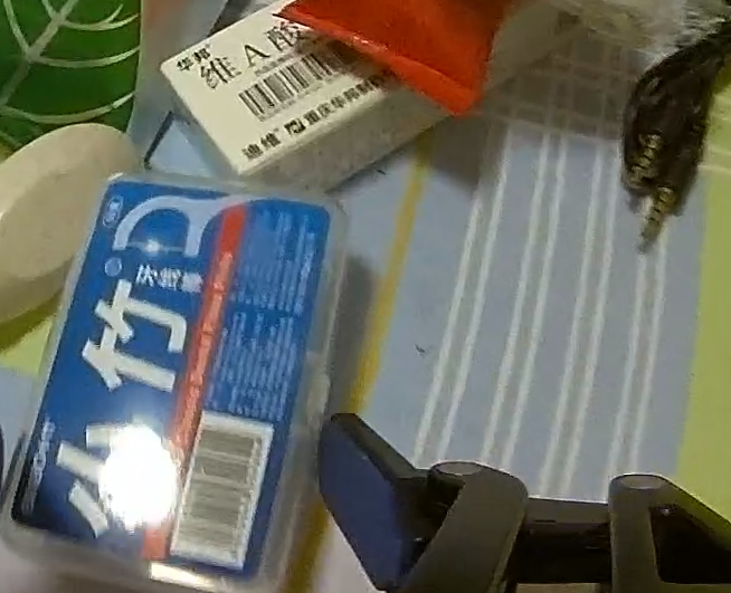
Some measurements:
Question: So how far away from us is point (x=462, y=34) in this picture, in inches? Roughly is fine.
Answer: Approx. 7 in

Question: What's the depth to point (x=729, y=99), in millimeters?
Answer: Approx. 215 mm

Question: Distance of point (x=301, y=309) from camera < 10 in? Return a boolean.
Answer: True

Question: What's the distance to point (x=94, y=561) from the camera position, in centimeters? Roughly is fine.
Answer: Approx. 14 cm

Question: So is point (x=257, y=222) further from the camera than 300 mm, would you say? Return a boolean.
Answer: False

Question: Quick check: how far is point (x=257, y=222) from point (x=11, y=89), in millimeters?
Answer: Approx. 76 mm

